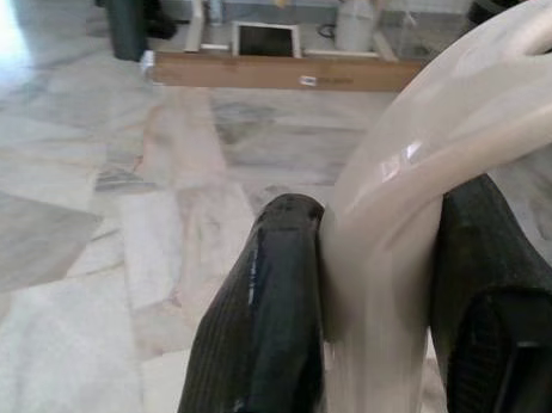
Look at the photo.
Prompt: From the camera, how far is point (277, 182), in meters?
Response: 1.262 m from the camera.

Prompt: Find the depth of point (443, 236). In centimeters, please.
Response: It's 7.4 cm away.

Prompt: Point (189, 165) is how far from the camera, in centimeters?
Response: Approximately 130.6 cm.

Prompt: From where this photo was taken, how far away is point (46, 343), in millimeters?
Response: I'd say 891 mm.

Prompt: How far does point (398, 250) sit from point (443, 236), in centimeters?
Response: 1.0 cm

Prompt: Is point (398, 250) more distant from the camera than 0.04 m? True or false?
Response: true

